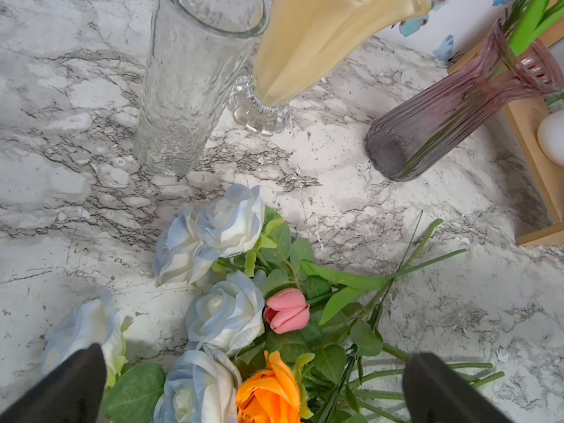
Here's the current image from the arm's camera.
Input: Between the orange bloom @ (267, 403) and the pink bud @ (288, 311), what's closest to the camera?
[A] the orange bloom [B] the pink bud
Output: A
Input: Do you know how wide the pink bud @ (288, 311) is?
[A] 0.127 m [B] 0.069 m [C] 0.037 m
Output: C
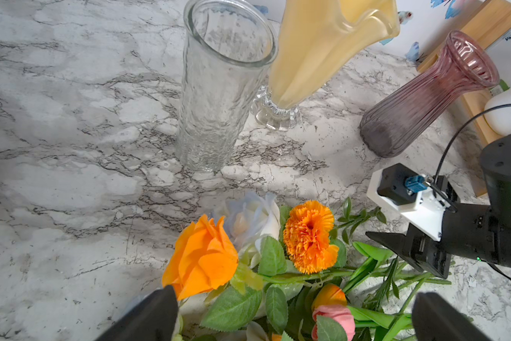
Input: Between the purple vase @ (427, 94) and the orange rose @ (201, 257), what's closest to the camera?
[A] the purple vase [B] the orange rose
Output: B
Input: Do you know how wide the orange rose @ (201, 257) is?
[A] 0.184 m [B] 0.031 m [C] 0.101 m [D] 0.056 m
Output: D
